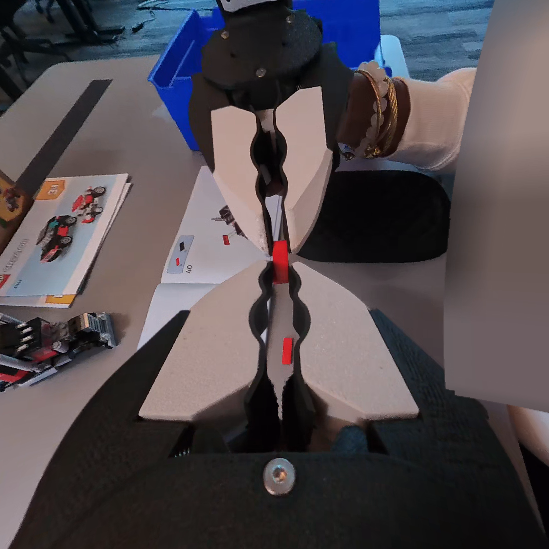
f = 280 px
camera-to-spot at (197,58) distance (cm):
45.8
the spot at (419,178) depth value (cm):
32.3
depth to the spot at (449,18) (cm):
207.9
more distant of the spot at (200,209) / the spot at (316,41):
spot at (200,209)
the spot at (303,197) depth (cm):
14.1
